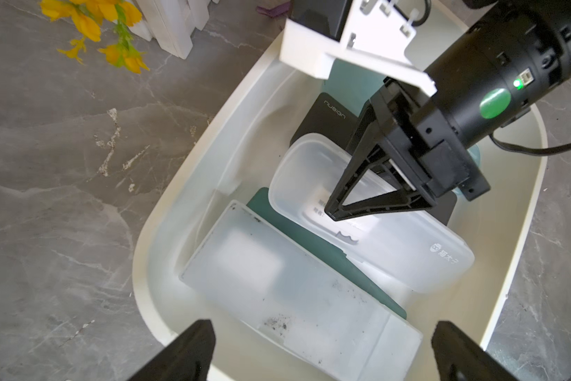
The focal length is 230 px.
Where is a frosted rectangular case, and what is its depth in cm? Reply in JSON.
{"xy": [290, 299], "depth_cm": 19.4}
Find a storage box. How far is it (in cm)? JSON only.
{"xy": [178, 216], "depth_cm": 16.9}
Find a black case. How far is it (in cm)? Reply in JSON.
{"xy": [319, 119], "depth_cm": 24.4}
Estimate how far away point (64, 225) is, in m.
0.203
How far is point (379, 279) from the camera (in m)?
0.263
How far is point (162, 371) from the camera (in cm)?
7.2
